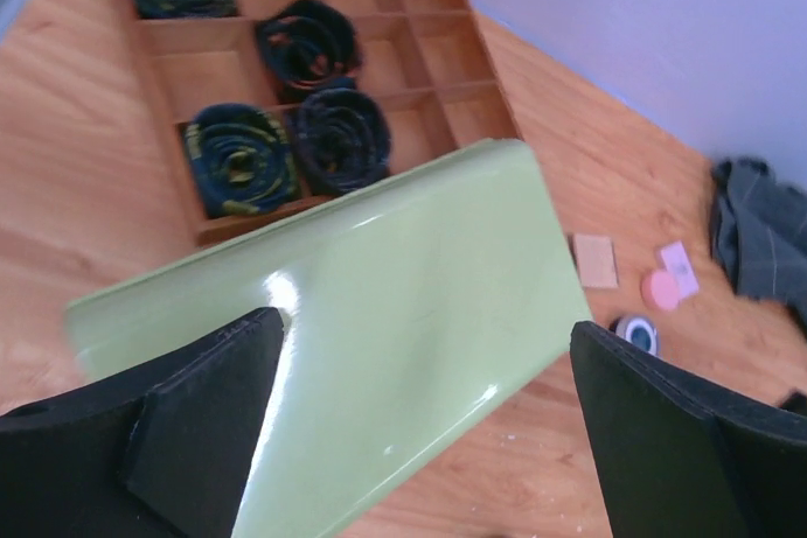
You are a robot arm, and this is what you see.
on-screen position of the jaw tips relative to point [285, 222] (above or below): below
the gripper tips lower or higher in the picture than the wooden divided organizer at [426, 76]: lower
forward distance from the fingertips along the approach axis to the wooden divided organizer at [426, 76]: 39.7 cm
